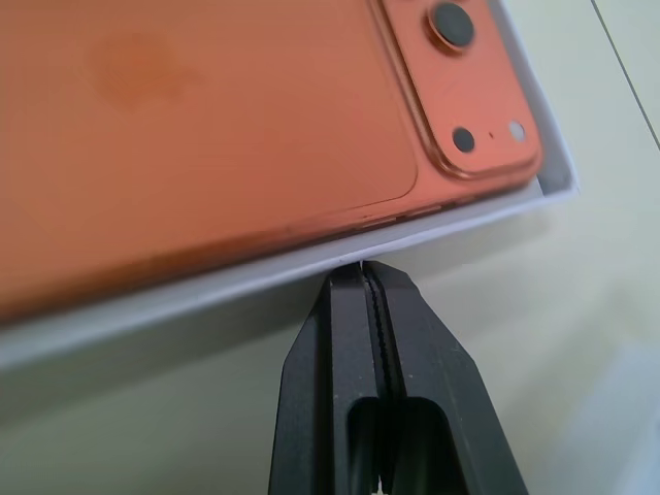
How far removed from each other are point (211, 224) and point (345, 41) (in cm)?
5.6

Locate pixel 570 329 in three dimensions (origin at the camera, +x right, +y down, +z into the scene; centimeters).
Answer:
(7.9, 2.6, 12.9)

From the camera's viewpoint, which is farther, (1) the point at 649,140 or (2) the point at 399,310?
(1) the point at 649,140

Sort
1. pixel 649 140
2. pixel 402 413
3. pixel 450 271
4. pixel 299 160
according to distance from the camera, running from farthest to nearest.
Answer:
pixel 649 140 → pixel 450 271 → pixel 299 160 → pixel 402 413

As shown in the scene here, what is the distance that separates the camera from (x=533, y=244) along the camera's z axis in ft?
0.435

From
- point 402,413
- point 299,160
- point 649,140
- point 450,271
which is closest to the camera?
point 402,413

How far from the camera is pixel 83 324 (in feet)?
0.228

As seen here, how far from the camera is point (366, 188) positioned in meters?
0.088

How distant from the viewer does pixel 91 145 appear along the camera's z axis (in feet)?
0.233

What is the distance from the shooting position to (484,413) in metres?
0.058

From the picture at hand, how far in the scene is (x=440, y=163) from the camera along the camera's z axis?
0.097 metres

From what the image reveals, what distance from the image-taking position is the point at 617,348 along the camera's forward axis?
5.26 inches

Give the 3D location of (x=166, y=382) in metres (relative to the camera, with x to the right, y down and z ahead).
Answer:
(-0.032, 0.027, 0.082)

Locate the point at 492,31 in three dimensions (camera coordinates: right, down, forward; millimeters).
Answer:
(47, -60, 113)

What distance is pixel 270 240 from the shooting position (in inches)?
3.04

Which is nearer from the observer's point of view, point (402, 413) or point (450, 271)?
point (402, 413)

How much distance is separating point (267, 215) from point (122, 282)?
28 millimetres

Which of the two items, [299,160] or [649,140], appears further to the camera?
[649,140]

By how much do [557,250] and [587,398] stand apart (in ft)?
0.155

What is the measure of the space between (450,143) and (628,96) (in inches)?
5.82

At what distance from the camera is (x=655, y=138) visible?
18.5 cm

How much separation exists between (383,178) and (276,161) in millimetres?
24

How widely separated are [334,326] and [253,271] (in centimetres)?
2.2
